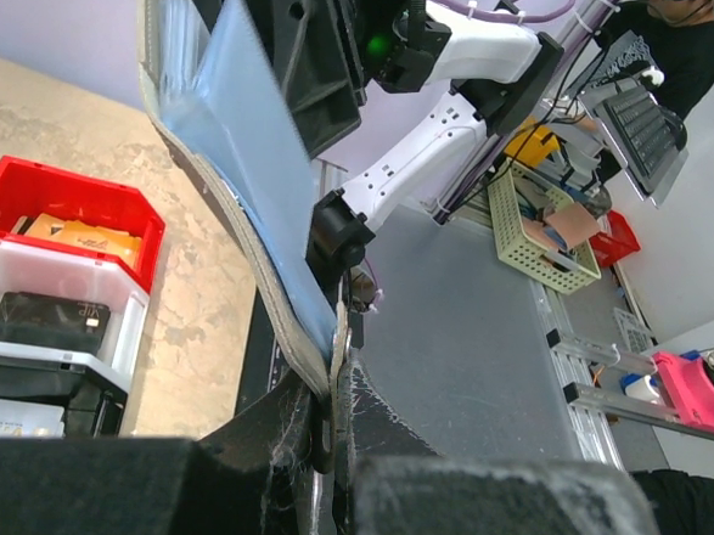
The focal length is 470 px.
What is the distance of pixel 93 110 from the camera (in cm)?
73.9

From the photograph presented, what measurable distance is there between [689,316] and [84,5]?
116.68 inches

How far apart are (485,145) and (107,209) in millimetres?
629

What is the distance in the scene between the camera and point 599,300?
2750 millimetres

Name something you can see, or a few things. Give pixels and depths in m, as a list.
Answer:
- black card (39, 322): 0.480 m
- white bin (12, 266): 0.471 m

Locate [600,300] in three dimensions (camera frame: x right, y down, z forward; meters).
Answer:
(1.432, 0.197, 2.758)

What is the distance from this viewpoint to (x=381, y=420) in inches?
3.43

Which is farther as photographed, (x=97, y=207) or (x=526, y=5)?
(x=526, y=5)

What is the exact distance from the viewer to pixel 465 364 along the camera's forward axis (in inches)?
29.21

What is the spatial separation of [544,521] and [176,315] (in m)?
0.599

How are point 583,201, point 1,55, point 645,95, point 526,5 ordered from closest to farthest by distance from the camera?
point 526,5, point 1,55, point 645,95, point 583,201

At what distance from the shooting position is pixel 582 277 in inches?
37.70

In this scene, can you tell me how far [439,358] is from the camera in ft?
2.377

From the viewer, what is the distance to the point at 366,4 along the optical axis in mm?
341

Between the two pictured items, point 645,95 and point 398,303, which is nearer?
point 398,303

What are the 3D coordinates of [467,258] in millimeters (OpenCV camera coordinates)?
(218, -18, 934)

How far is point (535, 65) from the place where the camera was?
51.7 centimetres

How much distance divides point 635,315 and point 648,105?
7.811ft
